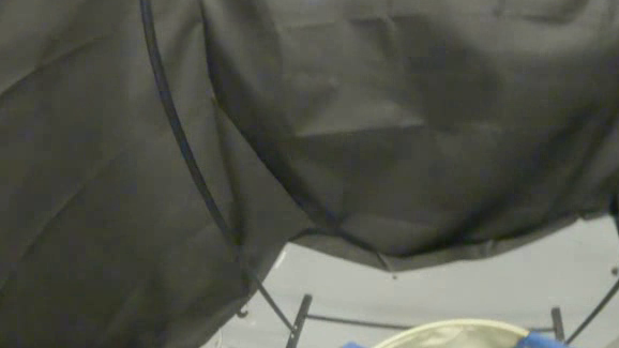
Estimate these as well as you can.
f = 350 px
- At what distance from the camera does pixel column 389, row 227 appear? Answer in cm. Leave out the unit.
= 127
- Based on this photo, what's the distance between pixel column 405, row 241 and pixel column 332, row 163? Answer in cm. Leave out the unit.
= 44
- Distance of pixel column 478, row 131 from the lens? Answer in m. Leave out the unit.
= 1.00
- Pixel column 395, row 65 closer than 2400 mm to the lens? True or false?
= true
